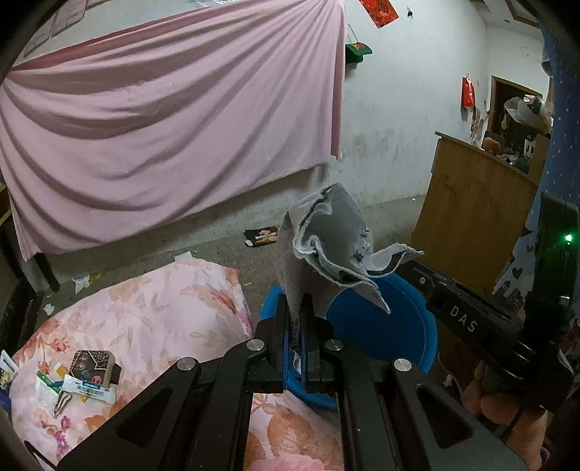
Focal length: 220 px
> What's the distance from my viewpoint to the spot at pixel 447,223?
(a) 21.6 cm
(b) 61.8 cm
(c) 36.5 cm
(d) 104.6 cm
b
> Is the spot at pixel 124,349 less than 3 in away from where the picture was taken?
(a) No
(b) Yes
a
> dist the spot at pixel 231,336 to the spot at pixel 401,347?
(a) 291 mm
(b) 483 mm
a
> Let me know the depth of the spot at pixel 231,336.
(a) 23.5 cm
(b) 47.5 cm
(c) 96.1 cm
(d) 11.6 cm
a
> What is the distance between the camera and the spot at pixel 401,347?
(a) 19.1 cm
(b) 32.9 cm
b
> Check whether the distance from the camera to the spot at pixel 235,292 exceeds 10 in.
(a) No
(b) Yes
b
